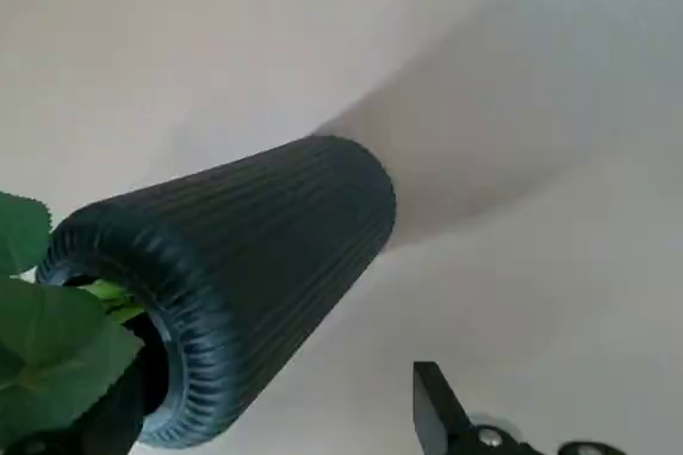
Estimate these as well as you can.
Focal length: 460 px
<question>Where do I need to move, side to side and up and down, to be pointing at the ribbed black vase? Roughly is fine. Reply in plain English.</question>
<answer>Shift it 0.01 m to the left and 0.04 m up.</answer>
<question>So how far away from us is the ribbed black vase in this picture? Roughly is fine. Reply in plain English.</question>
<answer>About 0.15 m.</answer>
